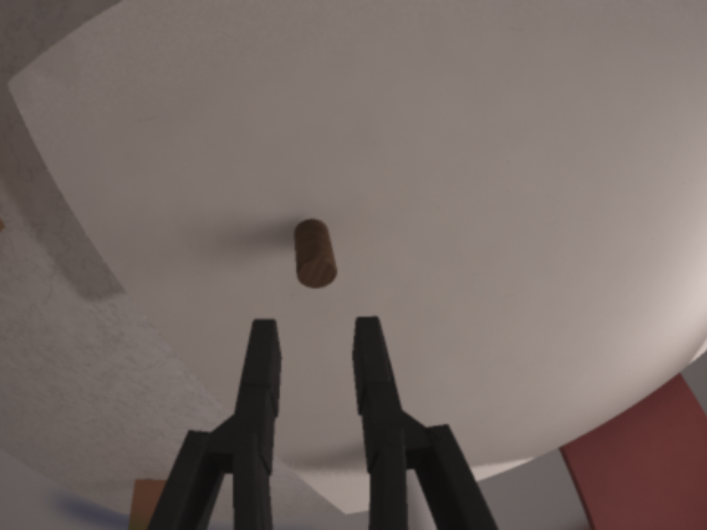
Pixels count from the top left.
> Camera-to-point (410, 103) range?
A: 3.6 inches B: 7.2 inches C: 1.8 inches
B: 7.2 inches
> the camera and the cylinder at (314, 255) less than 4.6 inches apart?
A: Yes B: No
B: No
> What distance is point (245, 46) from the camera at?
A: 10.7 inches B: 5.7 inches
B: 5.7 inches
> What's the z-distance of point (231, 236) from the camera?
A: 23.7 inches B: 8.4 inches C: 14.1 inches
B: 8.4 inches
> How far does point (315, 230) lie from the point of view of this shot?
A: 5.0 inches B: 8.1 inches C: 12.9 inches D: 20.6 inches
B: 8.1 inches
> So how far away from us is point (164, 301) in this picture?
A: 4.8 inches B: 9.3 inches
B: 9.3 inches
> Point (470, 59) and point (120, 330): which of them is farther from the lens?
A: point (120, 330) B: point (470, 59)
A: point (120, 330)
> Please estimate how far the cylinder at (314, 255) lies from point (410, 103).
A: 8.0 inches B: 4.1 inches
B: 4.1 inches
